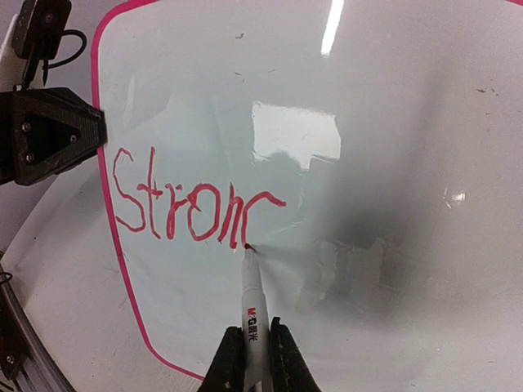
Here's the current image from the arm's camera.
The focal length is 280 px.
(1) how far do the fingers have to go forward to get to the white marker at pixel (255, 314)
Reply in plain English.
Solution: For the fingertips to be even with the white marker at pixel (255, 314), the arm must advance 0.006 metres.
